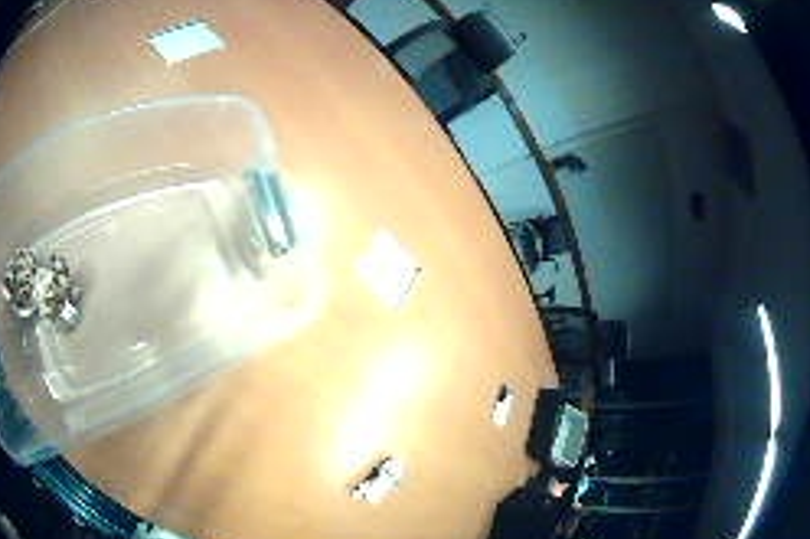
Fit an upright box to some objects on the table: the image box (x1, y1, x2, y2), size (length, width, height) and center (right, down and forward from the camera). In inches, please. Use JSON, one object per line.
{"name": "white paper card", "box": [349, 457, 405, 503], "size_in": [5.0, 4.5, 1.7], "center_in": [-1.8, 18.8, 16.0]}

